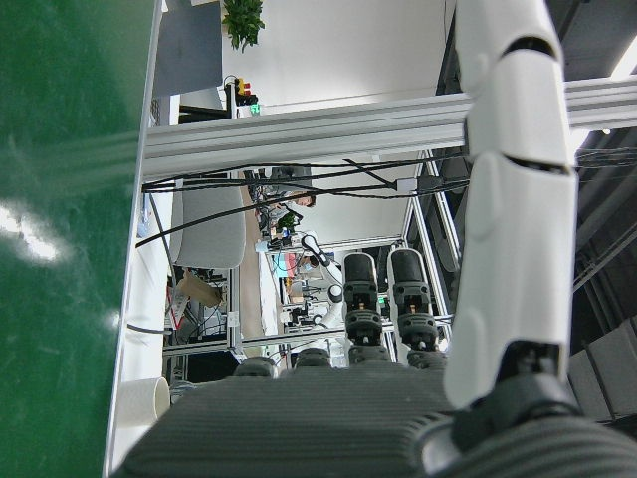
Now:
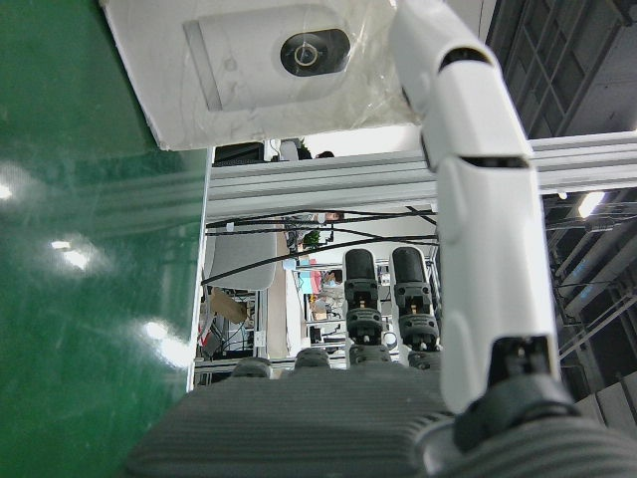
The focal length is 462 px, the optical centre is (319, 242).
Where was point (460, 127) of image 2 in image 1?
moved
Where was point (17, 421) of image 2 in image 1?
out of view
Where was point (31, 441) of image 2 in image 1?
out of view
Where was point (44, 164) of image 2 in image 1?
out of view
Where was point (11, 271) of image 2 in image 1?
out of view
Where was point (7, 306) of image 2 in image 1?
out of view
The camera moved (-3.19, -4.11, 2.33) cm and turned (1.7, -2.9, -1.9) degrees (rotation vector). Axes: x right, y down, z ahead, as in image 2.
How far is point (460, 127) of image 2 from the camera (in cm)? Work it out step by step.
In image 1: it moved, so can't triangulate
Depth by eye ~ 8.5 cm
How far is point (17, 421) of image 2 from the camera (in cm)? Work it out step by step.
In image 1: out of view, so can't triangulate
Depth by eye ~ 12.5 cm
